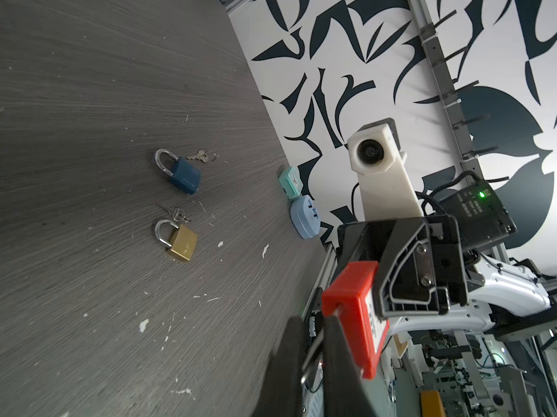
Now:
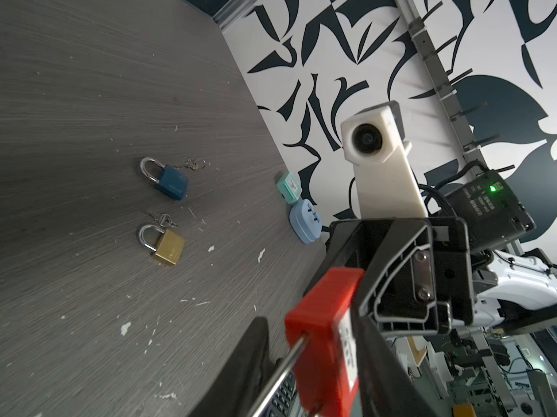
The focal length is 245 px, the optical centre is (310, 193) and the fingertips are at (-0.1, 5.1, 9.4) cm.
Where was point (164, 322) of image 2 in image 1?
[179, 319]
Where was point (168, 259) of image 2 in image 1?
[182, 255]
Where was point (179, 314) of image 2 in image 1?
[192, 310]
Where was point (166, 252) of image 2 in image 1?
[181, 248]
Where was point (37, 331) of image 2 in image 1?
[61, 330]
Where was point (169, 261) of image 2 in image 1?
[183, 257]
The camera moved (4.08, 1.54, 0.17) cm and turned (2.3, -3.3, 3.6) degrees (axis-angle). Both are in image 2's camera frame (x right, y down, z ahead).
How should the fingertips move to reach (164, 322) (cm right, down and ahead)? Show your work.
Match in image 1: (179, 319)
Lens distortion: small
With the camera's turn undone = (179, 319) rotated by (-2.3, 3.3, -3.6) degrees = (202, 336)
Disparity in x = 202 - 164 = 38 px
Pixels from centre = 202 - 310 = -108 px
Depth = (focal length * move right - pixels from centre * move ahead) / disparity = (245 * 4.08 - (-108) * 0.17) / 38 = (999.6 - (-18.36)) / 38 = 1017.96 / 38 = 26.8 cm
Right of the camera: about -16.0 cm
Down from the camera: about 13.3 cm
From the fingertips = (right, down, depth) - fingertips = (-16.0, 13.3, 26.8) - (-0.1, 5.1, 9.4) = (-15.9, 8.2, 17.4) cm
Between the fingers? no
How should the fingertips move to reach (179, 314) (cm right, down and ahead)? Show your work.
Match in image 1: (192, 310)
Lens distortion: small
With the camera's turn undone = (192, 310) rotated by (-2.3, 3.3, -3.6) degrees = (214, 326)
Disparity in x = 214 - 179 = 35 px
Pixels from centre = 214 - 310 = -96 px
Depth = (focal length * move right - pixels from centre * move ahead) / disparity = (245 * 4.08 - (-96) * 0.17) / 35 = (999.6 - (-16.32)) / 35 = 1015.92 / 35 = 29.0 cm
Right of the camera: about -15.5 cm
Down from the camera: about 13.5 cm
From the fingertips = (right, down, depth) - fingertips = (-15.5, 13.5, 29.0) - (-0.1, 5.1, 9.4) = (-15.4, 8.4, 19.6) cm
Between the fingers? no
